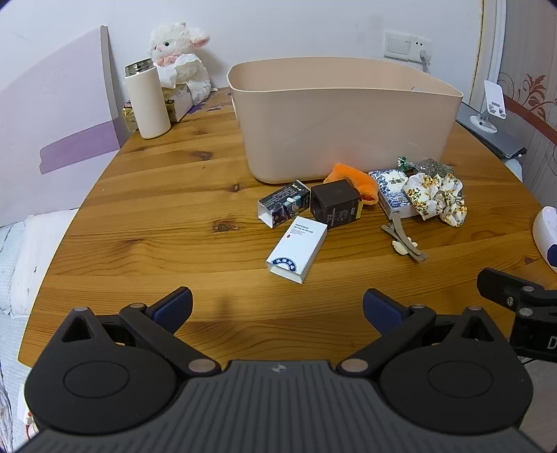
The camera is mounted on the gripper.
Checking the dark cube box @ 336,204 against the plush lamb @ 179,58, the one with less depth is the dark cube box.
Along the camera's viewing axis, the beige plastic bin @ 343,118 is 23.8 cm out.
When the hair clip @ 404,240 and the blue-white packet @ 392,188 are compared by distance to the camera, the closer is the hair clip.
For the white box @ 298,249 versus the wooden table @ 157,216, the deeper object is the wooden table.
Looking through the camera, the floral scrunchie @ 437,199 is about 24.0 cm away.
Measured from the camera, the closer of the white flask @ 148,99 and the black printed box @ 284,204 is the black printed box.
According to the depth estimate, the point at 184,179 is 33.3 cm from the camera.
